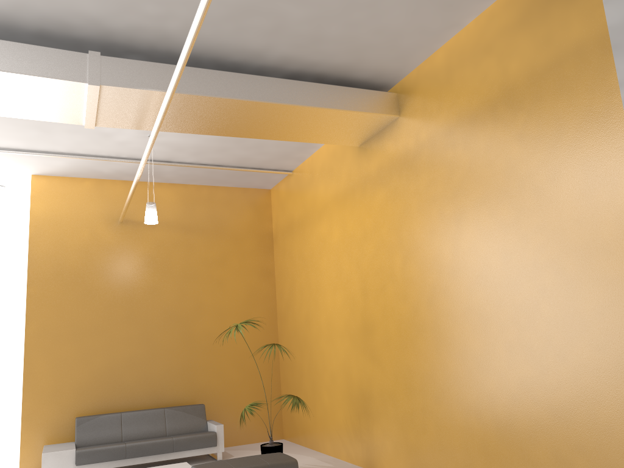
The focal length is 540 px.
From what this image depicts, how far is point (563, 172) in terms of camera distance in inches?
164

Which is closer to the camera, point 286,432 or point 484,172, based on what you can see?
point 484,172

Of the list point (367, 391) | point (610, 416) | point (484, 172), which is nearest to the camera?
point (610, 416)

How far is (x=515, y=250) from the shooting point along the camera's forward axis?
460 centimetres

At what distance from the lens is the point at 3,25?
4.77 metres

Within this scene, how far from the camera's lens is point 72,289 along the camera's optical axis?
848cm

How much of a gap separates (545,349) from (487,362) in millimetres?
687

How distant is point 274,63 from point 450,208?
7.79ft

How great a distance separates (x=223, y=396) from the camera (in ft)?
29.8

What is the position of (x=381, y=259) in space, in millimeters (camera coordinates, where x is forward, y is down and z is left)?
(6563, 315, -847)

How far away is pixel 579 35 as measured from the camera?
4074 millimetres

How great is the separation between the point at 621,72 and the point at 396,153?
282 cm

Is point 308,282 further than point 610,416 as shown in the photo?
Yes

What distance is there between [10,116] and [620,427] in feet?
19.7

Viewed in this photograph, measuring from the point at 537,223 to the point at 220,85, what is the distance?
325 cm

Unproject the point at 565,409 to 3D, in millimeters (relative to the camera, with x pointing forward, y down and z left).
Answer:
(4102, 1330, -1927)

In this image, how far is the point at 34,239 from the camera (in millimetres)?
8415

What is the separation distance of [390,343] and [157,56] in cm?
404

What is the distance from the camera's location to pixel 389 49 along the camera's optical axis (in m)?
5.58

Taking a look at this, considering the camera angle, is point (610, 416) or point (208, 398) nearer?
point (610, 416)

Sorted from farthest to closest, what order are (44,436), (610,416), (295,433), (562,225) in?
(295,433) > (44,436) > (562,225) > (610,416)

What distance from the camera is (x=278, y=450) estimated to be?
6678mm

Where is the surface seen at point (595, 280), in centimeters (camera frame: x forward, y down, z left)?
(390, 34, -205)
